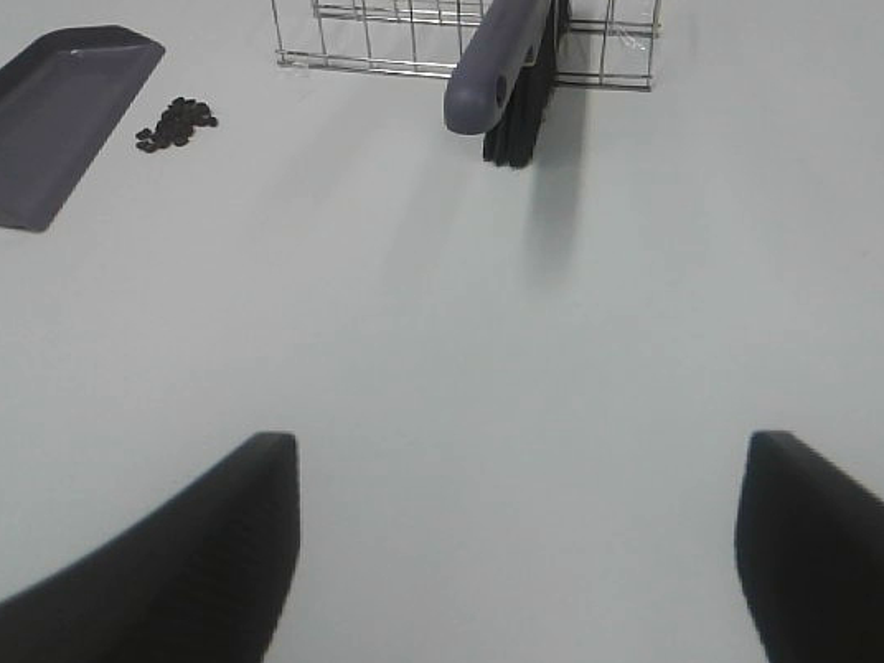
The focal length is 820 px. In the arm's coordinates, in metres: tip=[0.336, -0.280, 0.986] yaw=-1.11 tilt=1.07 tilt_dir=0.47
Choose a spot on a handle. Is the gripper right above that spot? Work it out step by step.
Handle: pixel (507, 38)
Going straight down, the gripper lands: below the picture
Offset right in the picture ~ -0.004 m
Offset up in the picture ~ 0.335 m
Picture right, in the arm's axes = (cos(yaw), sin(yaw)) = (cos(-1.11), sin(-1.11)) = (0.445, -0.896)
Picture up, in the arm's axes = (-sin(yaw), cos(yaw)) = (0.896, 0.445)
Move = offset right * picture right + offset up * picture up = -0.004 * (0.445, -0.896) + 0.335 * (0.896, 0.445) = (0.298, 0.153) m
Goal = tip + move = (0.336, -0.280) + (0.298, 0.153) = (0.634, -0.127) m
Length of the move = sqrt(0.298**2 + 0.153**2) = 0.335 m
Lined up (within 0.02 m)? 0.335 >= 0.02, so no
